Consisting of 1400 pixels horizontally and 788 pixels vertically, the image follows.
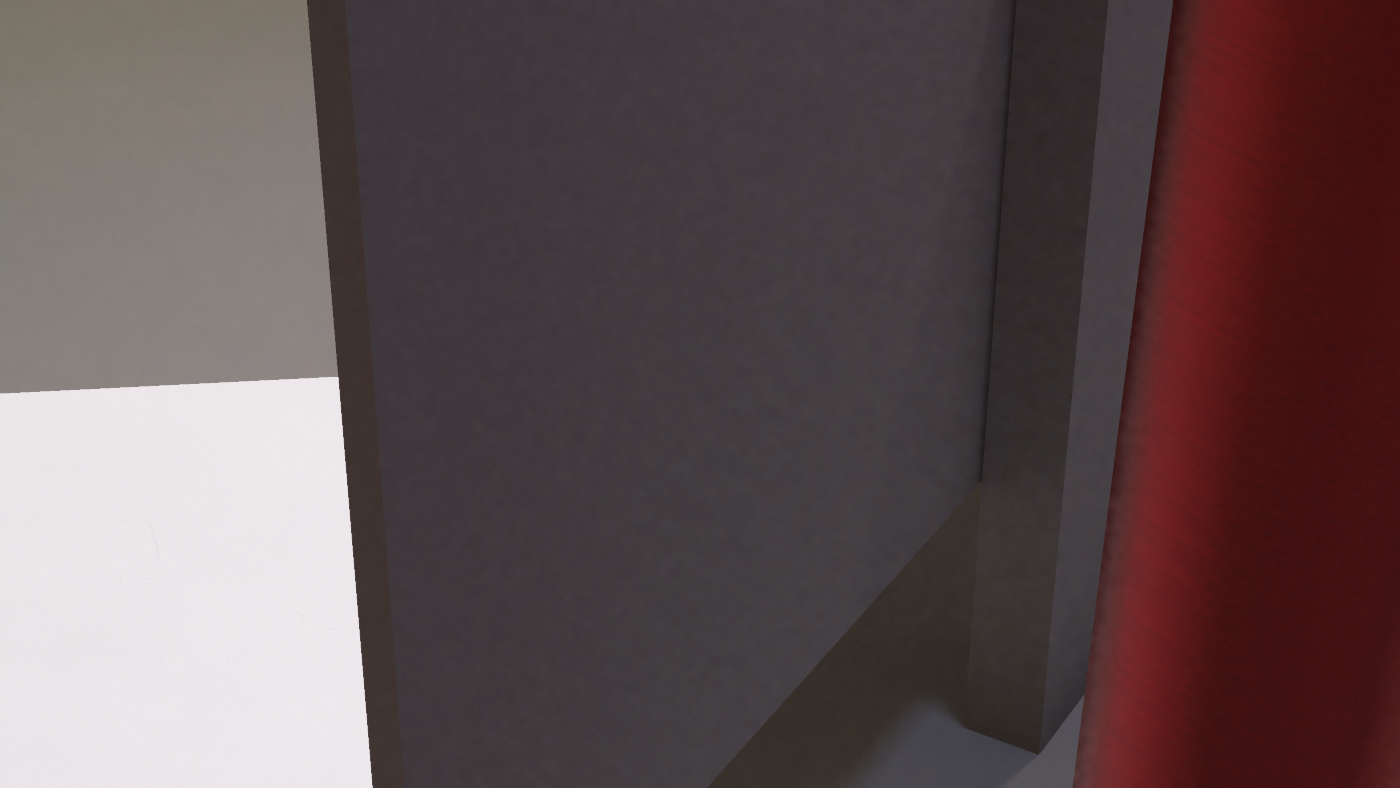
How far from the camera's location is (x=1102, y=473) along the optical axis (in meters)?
0.78

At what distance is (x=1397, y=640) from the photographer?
30.6cm

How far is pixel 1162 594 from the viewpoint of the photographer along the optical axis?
1.019ft

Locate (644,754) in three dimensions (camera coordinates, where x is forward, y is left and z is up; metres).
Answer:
(0.621, 0.013, -0.084)

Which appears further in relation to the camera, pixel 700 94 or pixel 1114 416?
pixel 1114 416

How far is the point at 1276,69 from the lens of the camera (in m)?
0.27

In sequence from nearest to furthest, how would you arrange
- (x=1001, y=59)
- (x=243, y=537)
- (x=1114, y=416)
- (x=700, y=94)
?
(x=700, y=94)
(x=1001, y=59)
(x=1114, y=416)
(x=243, y=537)

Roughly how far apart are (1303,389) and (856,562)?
16.59 inches

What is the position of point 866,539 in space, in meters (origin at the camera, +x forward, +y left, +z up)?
(0.706, -0.044, -0.038)

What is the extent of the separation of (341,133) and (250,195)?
229.5 centimetres

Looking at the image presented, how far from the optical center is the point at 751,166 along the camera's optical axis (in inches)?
22.97

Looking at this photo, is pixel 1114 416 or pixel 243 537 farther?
pixel 243 537

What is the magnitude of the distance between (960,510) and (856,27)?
13.10 inches

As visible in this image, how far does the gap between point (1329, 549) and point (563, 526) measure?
0.28 metres

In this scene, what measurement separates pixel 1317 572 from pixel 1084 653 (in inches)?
20.72

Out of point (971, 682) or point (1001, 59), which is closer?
point (1001, 59)

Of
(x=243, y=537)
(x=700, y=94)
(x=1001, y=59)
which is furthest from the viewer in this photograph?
(x=243, y=537)

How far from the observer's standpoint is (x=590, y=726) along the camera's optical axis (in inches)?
23.30

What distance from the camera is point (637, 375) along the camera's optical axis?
56.4cm

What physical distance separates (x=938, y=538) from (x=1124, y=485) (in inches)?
23.20

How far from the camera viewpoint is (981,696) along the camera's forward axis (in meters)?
0.81

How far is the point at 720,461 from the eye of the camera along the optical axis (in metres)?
0.61

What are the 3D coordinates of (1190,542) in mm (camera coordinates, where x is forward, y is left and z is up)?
(304, -56, -17)
